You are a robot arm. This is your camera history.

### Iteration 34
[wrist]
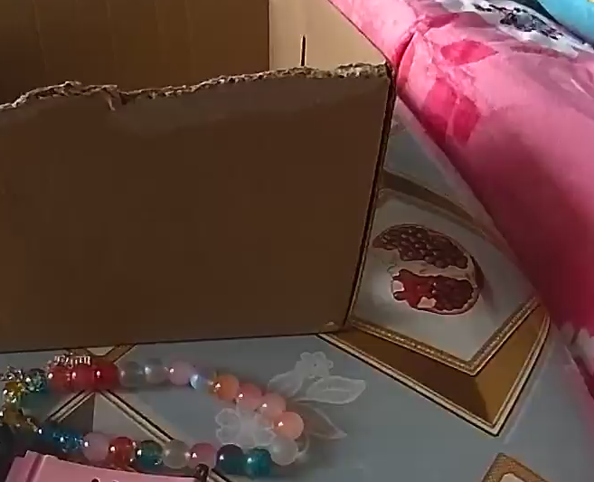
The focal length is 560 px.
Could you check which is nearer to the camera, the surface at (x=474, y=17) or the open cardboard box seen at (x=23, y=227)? the open cardboard box seen at (x=23, y=227)
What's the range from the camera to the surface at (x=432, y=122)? 44.1 cm

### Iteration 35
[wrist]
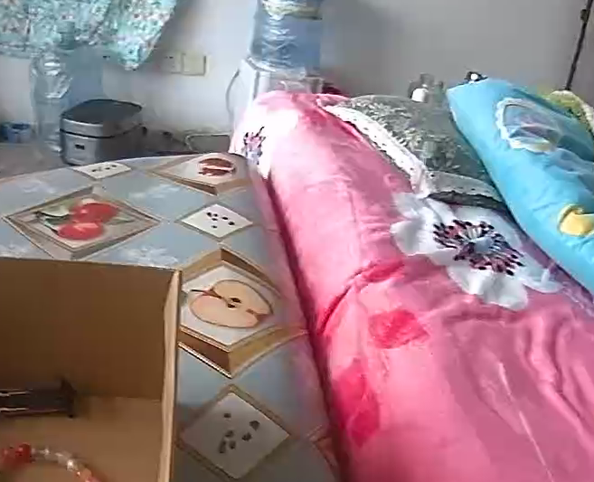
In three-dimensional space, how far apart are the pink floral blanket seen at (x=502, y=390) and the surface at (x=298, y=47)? 174.2 cm
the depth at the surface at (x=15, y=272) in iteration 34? 18.2 cm

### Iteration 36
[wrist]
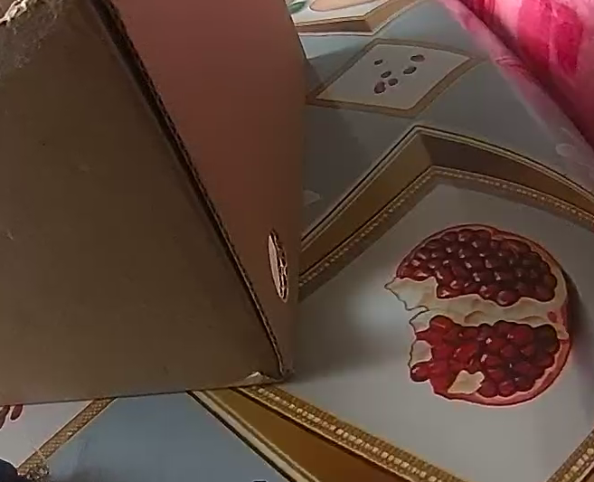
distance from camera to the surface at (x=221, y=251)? 11.5 cm
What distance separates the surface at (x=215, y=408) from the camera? 14.4 cm
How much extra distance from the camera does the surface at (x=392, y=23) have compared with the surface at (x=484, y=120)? 9.1 cm
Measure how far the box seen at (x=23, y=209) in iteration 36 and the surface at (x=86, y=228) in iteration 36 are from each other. 1.4 cm

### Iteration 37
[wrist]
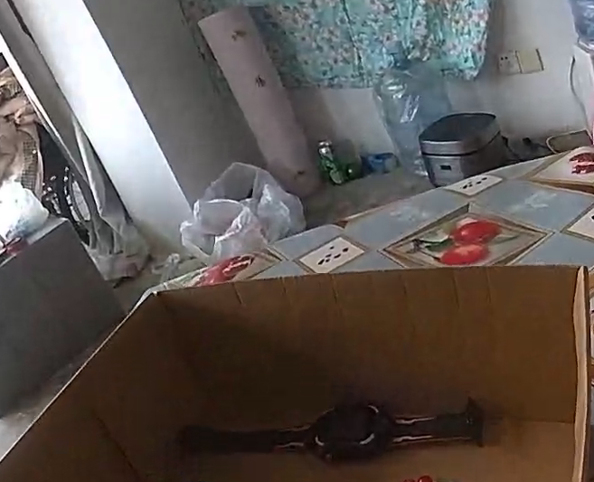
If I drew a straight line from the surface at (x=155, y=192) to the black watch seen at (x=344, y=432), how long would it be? 173.7 cm

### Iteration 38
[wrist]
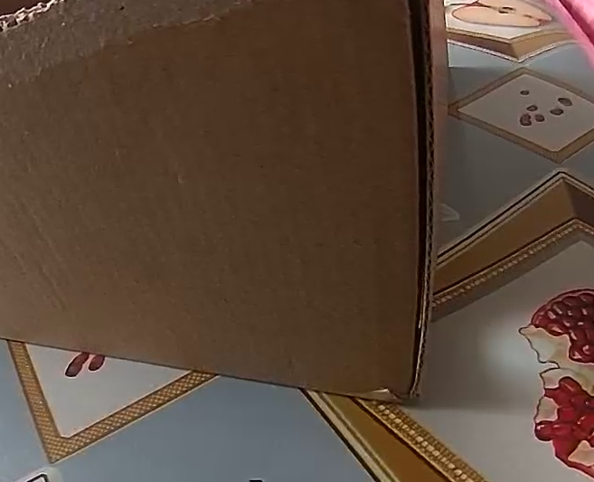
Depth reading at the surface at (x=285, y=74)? 8.5 cm
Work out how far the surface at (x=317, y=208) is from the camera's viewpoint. 10.1 cm
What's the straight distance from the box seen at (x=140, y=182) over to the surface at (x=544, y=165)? 16.0 cm

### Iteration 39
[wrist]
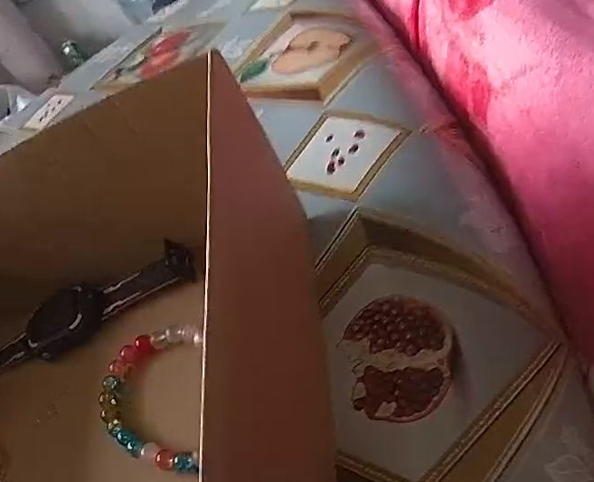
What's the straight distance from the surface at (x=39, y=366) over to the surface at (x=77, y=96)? 35.7 cm
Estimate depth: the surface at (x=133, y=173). 25.7 cm
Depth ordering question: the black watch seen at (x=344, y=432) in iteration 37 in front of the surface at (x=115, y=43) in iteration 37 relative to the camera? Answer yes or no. yes
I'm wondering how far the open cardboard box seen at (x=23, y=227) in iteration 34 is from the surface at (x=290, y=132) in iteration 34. 9.3 cm
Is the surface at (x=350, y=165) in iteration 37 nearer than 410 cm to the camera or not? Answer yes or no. yes
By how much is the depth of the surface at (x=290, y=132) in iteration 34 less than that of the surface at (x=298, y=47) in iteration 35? 177.2 cm
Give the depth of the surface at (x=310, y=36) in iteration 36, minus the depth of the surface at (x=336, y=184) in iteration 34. 13.8 cm
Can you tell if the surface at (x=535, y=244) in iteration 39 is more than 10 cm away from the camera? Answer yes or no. yes
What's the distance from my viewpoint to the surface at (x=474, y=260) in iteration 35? 59.1 cm
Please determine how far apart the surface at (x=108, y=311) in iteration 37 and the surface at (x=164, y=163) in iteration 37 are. 54.9 cm
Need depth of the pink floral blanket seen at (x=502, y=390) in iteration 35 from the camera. 40.5 cm
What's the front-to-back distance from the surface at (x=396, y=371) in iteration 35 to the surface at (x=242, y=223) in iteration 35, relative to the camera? 18.8 cm
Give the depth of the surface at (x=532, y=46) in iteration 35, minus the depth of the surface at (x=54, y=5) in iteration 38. 214.5 cm
